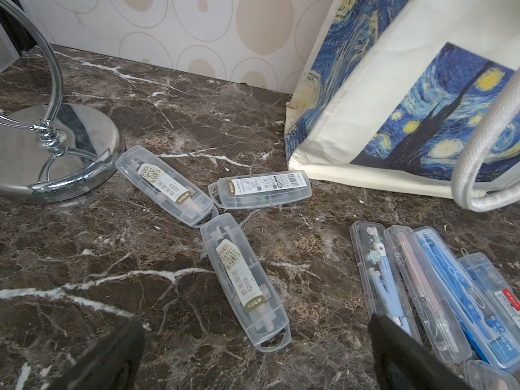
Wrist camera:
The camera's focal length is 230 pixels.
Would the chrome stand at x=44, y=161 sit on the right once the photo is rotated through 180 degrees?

Yes

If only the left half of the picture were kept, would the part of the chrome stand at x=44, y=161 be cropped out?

No

